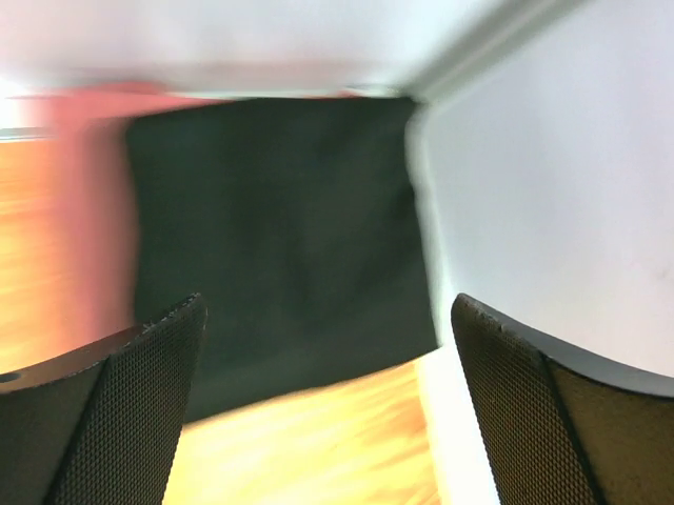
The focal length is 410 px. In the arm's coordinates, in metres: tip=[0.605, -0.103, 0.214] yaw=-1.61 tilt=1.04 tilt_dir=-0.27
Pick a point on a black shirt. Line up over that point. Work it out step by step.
Black shirt: pixel (274, 231)
Going straight down, the gripper lands at: (254, 305)
Offset right in the image ≈ 0.014 m
Offset up in the image ≈ 0.055 m
Image right, in the arm's axes = (cos(yaw), sin(yaw)) = (cos(-1.61), sin(-1.61)) = (-0.039, -0.999)
Image up, in the arm's axes = (-sin(yaw), cos(yaw)) = (0.999, -0.039)
Move = offset right × image right + offset up × image up = 0.014 × (-0.039, -0.999) + 0.055 × (0.999, -0.039) = (0.054, -0.016) m
New position = tip + move = (0.605, -0.103) + (0.054, -0.016) = (0.659, -0.119) m
Length of the move = √(0.054² + (-0.016)²) = 0.056 m
Already lined up (within 0.02 m)? 0.056 ≥ 0.02, so no
